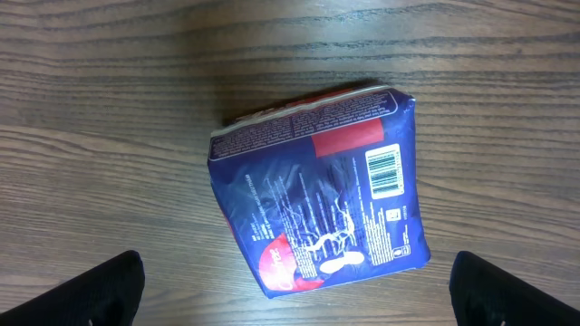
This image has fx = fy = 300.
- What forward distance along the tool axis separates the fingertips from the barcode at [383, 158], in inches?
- around 2.9 inches
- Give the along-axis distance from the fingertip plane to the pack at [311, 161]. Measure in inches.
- around 2.9 inches
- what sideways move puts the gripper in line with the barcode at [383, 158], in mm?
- 51 millimeters to the right
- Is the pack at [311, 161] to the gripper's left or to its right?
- right
